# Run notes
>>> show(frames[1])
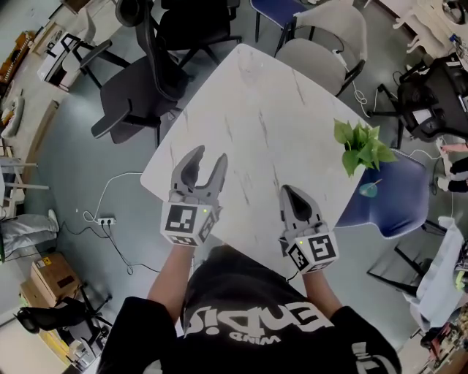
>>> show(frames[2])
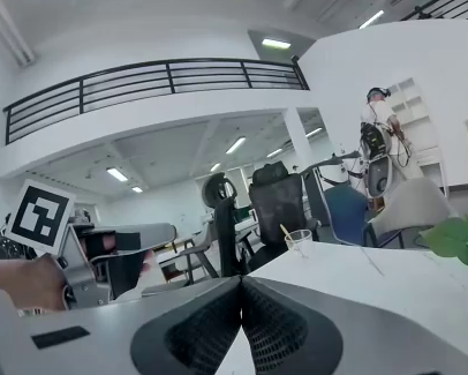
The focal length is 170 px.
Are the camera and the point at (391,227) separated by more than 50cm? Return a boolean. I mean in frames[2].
true
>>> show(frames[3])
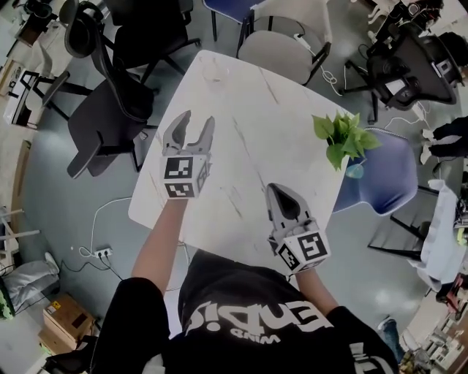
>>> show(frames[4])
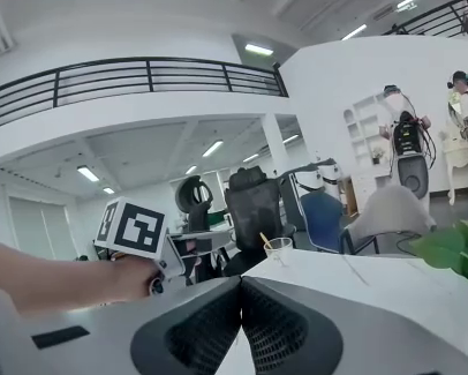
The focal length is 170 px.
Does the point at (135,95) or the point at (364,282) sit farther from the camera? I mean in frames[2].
point at (135,95)
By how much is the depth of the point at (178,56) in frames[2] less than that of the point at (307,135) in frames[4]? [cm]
63
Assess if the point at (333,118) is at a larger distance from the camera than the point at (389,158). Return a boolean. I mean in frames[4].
true
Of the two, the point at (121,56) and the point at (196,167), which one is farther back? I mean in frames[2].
point at (196,167)
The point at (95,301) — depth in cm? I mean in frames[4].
17
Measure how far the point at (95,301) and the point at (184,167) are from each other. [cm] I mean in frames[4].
624
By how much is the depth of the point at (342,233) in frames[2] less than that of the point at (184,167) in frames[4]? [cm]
498
